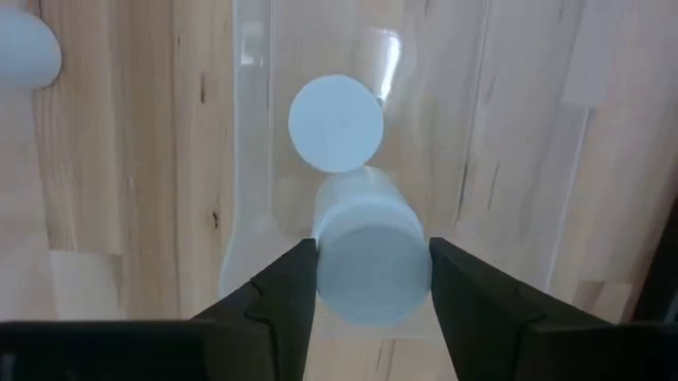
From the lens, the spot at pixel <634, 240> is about 9.2 inches away.
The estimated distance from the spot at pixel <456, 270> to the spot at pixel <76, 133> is 8.6 inches.
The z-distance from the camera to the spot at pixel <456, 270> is 3.3 inches.
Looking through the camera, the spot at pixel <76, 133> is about 7.7 inches away.
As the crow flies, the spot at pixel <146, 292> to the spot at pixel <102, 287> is 1.1 inches.
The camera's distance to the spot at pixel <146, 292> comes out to 8.8 inches.
